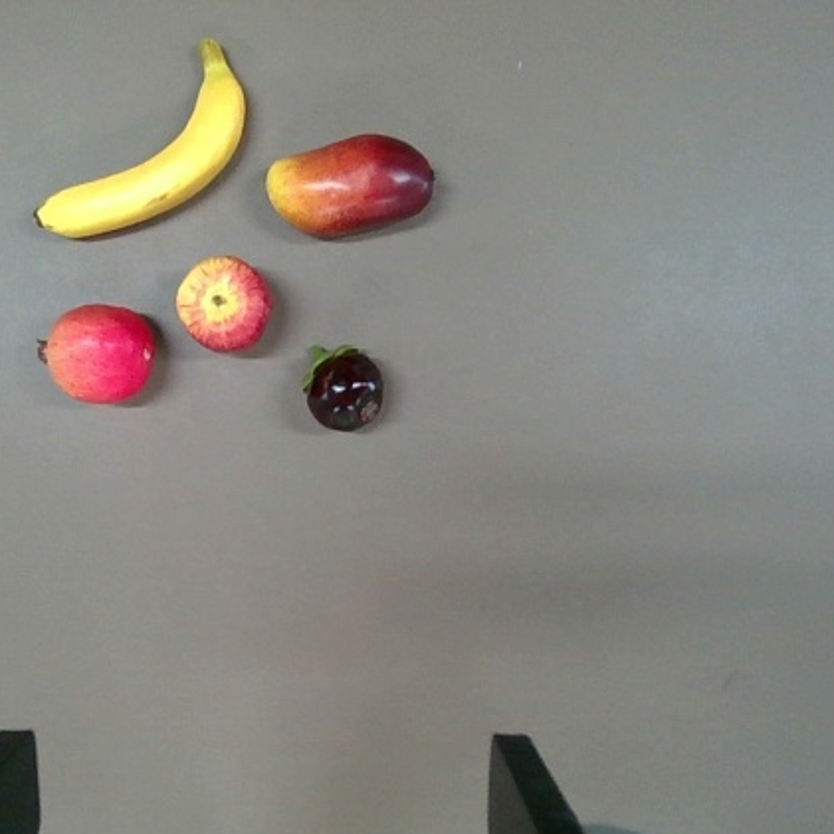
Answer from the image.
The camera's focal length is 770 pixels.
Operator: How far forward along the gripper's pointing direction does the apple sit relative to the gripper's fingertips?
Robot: Approximately 15.9 inches.
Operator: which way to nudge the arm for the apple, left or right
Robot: Left.
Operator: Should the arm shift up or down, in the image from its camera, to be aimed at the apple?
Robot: Up.
